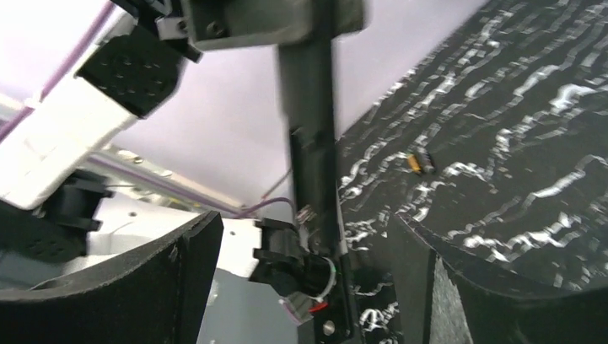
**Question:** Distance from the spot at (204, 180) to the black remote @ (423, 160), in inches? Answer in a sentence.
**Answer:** I get 20.0in.

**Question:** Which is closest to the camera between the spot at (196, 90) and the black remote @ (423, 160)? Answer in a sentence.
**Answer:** The nearer one is the black remote @ (423, 160).

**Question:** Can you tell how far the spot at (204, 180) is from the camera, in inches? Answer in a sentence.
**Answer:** Its depth is about 32.9in.

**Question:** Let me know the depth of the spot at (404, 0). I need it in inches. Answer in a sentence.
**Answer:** It's about 23.0in away.

